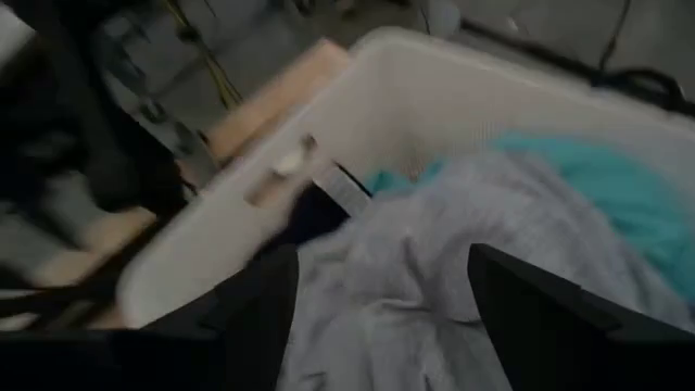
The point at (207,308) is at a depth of 6.6 centimeters.
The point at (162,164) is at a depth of 47.3 centimeters.
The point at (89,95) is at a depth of 42.1 centimeters.
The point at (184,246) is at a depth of 27.0 centimeters.
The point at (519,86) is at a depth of 25.0 centimeters.
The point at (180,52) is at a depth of 233.0 centimeters.
